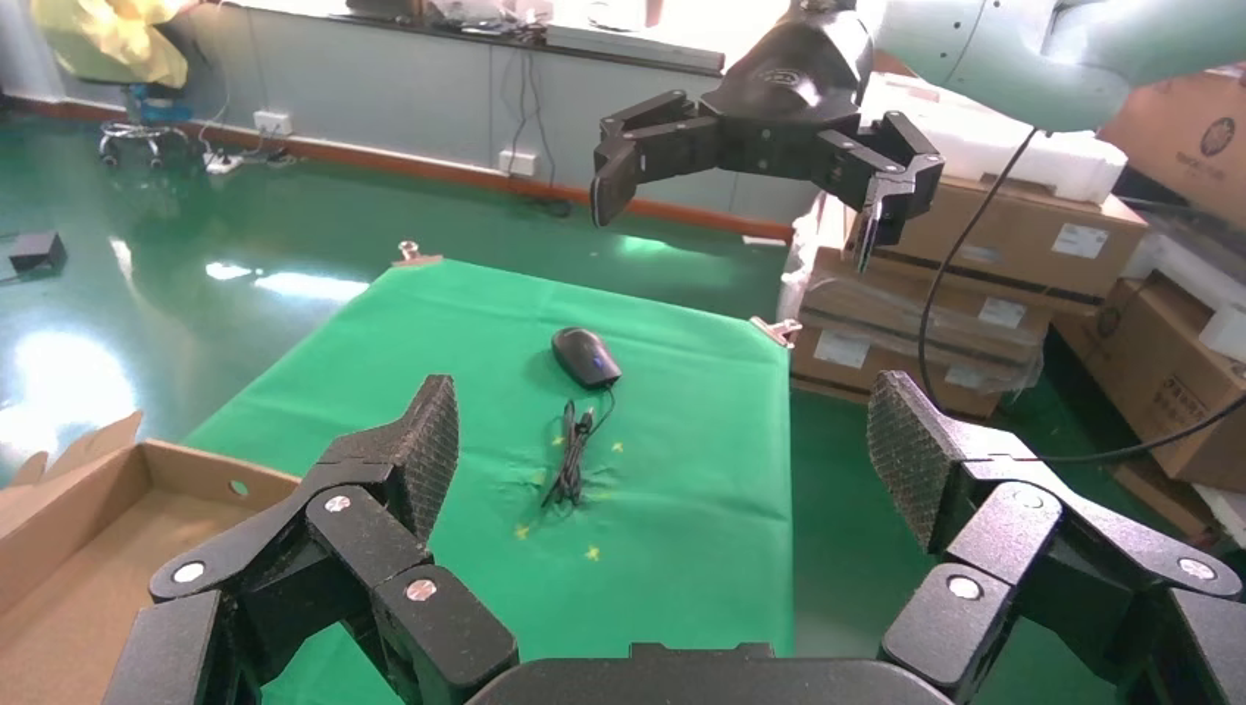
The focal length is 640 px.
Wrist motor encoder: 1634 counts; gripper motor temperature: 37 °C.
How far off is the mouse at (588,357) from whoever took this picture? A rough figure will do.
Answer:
0.76 meters
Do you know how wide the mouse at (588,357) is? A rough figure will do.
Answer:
0.06 meters
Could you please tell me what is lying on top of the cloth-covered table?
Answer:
A black computer mouse with its bundled cable is lying on the table.
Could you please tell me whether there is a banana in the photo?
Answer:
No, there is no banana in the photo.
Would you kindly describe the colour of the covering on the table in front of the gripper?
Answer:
The table has a green covering.
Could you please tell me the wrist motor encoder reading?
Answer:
The wrist motor encoder reads 1634 counts.
